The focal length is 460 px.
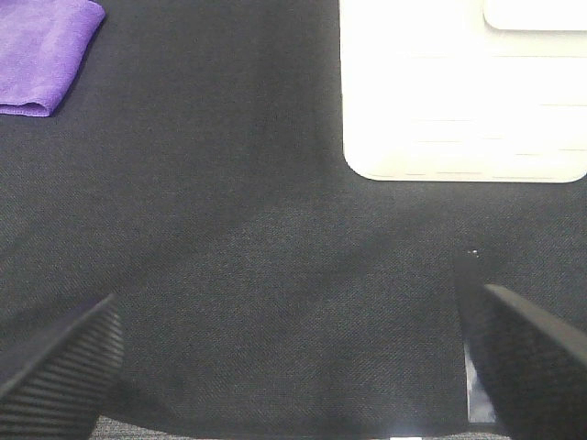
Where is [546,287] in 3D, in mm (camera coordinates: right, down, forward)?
(184, 61, 338)

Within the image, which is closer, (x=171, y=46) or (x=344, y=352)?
(x=344, y=352)

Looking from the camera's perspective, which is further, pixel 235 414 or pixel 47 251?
pixel 47 251

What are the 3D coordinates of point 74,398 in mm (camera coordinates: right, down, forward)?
(-42, 37, 88)

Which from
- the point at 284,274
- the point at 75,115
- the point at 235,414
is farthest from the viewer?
the point at 75,115

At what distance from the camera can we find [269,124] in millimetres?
423

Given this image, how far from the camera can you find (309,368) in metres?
0.309

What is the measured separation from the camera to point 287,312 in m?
0.329

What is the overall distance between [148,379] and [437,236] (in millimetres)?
234

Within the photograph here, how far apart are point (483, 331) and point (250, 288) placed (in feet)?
0.817

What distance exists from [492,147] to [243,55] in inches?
10.33

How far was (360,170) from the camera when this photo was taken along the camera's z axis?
0.383 metres

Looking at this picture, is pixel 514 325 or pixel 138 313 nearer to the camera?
pixel 514 325

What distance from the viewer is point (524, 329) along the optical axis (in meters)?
0.090

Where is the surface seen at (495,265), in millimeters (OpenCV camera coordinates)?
(152, 46, 347)

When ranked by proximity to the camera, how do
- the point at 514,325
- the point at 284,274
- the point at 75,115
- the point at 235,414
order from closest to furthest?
the point at 514,325 < the point at 235,414 < the point at 284,274 < the point at 75,115

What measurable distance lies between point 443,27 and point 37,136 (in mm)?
353

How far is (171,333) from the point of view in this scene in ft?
1.052

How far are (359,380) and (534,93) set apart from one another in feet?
0.709

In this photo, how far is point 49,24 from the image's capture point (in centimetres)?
45.3

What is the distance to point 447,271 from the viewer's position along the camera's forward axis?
0.346m

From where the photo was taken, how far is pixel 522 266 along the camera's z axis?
0.347 meters

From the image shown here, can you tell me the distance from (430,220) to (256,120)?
180mm
